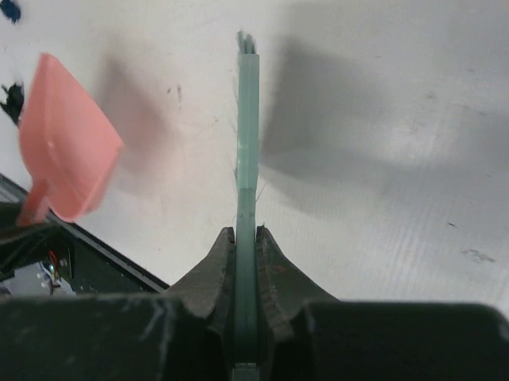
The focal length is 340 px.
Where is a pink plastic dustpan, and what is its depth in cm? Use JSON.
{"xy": [70, 140], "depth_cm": 39.4}
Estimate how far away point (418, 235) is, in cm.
23.5
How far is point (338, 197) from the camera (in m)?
0.266
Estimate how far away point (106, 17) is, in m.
0.399
